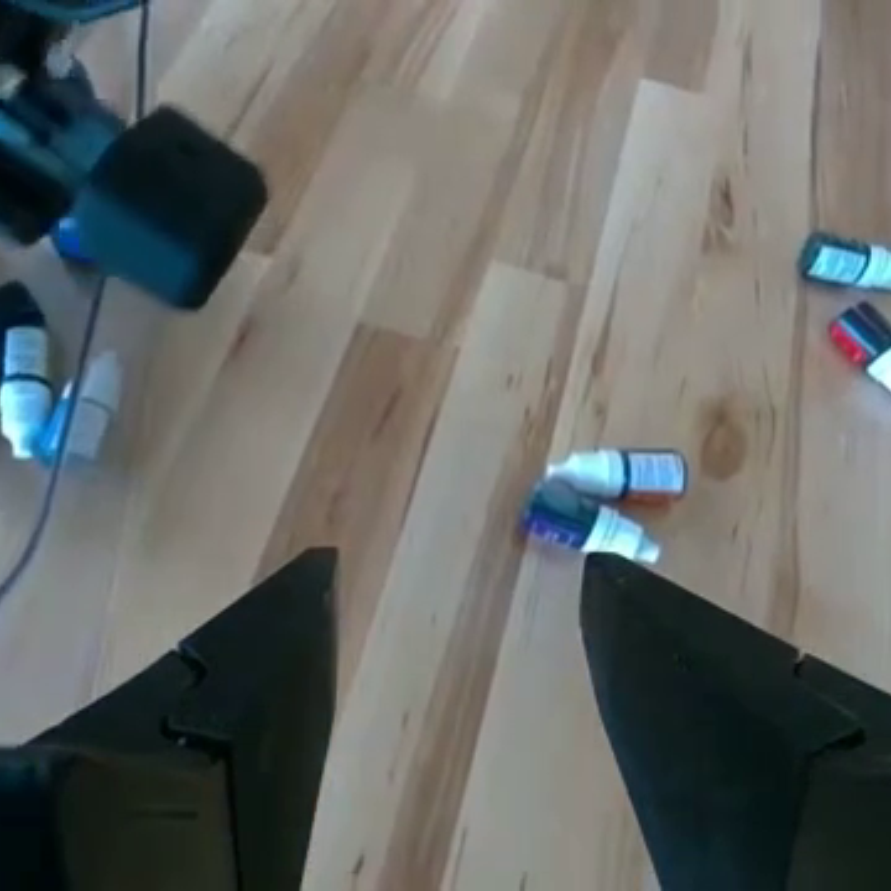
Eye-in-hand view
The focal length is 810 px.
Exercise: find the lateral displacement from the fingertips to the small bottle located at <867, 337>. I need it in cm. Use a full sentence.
The sideways correction needed to align the end effector with the small bottle located at <867, 337> is 18.0 cm to the right.
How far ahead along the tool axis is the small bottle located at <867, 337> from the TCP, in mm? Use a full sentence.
In the pointing direction, the distance still to close between the jaws and the small bottle located at <867, 337> is 227 mm.
